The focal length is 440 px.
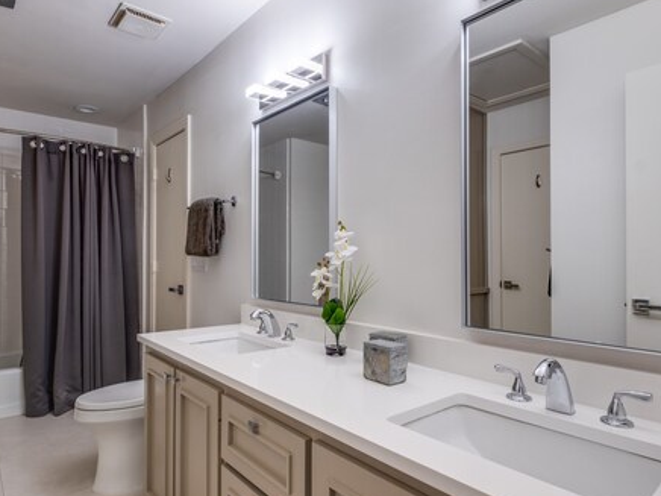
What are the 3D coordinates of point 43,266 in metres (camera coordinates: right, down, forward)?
(-2.12, 0.13, 3.14)

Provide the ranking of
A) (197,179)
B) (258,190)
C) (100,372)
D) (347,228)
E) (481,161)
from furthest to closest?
(100,372) → (197,179) → (258,190) → (347,228) → (481,161)

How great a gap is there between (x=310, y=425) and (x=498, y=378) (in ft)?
1.77

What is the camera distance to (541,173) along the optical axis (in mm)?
1164

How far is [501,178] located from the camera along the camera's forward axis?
124 cm

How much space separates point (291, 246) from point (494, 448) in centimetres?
121

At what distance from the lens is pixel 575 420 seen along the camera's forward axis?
0.92 m

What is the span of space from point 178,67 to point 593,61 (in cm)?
250

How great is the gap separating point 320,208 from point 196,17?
1295mm

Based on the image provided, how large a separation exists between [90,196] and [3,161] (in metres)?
1.00

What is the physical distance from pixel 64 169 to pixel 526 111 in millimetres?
3311

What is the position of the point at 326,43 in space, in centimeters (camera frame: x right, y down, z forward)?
(-2, -84, 183)

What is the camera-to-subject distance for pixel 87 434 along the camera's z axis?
2.77 m

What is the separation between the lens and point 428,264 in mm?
1410

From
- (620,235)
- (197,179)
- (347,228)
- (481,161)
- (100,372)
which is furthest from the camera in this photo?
(100,372)

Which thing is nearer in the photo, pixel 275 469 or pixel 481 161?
pixel 275 469

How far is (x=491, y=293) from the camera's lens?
124cm

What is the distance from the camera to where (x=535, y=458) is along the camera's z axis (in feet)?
3.13

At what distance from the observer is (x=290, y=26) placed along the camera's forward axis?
2033mm

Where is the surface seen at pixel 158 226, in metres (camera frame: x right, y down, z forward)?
(-1.34, -0.16, 3.36)

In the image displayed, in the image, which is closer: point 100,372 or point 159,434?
point 159,434

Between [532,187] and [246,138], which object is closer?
[532,187]

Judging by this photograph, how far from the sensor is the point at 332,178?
5.79 feet
